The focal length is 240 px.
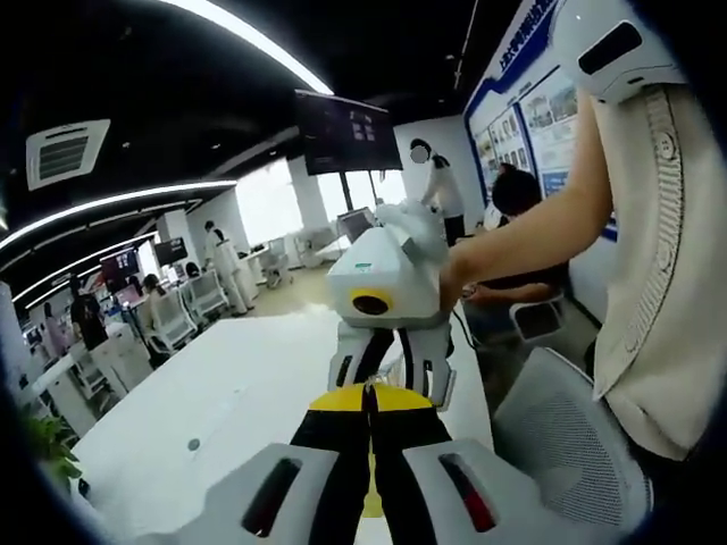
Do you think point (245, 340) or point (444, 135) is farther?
point (444, 135)

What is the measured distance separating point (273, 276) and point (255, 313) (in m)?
1.37

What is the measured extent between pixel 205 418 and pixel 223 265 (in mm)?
3292

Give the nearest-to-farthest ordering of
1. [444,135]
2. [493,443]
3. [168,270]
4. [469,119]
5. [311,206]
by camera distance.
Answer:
1. [493,443]
2. [168,270]
3. [469,119]
4. [444,135]
5. [311,206]

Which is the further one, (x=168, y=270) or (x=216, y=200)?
(x=216, y=200)

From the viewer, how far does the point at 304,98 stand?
68.7 centimetres

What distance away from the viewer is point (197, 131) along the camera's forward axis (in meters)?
2.35

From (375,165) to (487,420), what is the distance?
101.7cm

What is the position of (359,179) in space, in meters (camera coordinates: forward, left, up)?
(4.701, 0.178, 1.904)

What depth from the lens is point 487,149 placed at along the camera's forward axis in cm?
303.1

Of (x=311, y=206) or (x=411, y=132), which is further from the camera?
(x=311, y=206)

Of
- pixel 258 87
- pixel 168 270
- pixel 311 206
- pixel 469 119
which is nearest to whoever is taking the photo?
pixel 258 87

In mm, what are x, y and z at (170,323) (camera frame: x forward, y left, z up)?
(1904, 2125, -545)

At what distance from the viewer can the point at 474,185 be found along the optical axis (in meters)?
4.17

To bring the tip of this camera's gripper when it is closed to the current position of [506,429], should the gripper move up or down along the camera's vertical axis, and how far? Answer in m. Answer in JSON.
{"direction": "down", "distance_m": 0.194}

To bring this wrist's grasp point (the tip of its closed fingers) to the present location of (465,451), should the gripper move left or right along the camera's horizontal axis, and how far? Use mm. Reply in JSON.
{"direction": "right", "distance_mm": 29}

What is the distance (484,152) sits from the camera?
3250mm

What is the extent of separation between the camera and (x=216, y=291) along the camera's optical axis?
111.07 inches

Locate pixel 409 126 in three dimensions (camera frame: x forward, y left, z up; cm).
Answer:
(410.6, -82.1, 289.9)

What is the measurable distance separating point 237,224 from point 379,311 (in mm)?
6127

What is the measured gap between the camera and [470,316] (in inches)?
36.69

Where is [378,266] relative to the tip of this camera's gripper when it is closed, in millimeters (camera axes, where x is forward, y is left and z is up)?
(15, -9, 54)

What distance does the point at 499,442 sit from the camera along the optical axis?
0.27 meters

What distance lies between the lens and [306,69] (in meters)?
1.61

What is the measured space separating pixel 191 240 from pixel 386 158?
6.58m

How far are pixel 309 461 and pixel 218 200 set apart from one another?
6665 mm

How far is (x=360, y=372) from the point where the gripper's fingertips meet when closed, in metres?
0.06
